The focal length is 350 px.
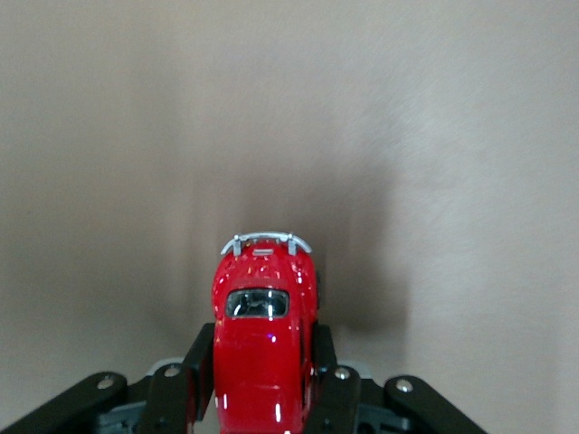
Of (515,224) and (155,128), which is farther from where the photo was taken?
(155,128)

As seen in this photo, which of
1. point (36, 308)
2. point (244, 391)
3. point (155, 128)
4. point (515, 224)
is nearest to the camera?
point (244, 391)

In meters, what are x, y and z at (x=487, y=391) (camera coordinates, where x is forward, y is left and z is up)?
(0.155, -0.088, -0.078)

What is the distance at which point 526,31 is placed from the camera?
5.53 inches

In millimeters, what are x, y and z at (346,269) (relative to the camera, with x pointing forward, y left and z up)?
(161, -25, -24)

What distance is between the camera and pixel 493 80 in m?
0.144

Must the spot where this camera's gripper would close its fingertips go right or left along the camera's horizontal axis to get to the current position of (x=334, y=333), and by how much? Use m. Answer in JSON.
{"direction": "right", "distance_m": 0.031}

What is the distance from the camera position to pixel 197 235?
6.74 inches

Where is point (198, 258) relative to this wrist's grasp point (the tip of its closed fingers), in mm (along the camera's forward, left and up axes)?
(8, 35, 40)

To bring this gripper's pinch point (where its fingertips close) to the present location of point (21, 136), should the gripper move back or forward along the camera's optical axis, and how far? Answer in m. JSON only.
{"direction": "forward", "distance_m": 0.019}

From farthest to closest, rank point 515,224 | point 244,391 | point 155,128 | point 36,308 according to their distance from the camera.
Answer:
point 36,308
point 155,128
point 515,224
point 244,391

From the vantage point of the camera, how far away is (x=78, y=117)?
17.6 centimetres

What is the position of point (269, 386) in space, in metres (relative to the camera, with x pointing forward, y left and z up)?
(0.127, 0.008, -0.061)

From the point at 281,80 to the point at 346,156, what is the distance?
0.045 m

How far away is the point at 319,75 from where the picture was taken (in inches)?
6.12

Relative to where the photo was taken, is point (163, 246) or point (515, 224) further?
point (163, 246)

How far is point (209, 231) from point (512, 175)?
0.137 meters

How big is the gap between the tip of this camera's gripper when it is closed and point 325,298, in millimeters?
34

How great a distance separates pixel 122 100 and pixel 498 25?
6.77 inches

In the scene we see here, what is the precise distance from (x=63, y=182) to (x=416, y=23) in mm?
186

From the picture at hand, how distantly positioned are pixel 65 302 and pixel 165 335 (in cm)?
5.9

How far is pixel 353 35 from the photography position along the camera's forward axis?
0.152 m

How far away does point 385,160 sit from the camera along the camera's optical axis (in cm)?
15.4

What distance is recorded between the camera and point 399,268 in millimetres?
157

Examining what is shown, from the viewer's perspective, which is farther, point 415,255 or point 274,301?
point 415,255

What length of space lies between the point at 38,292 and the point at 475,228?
0.224 meters

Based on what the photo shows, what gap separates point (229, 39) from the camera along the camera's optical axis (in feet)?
0.526
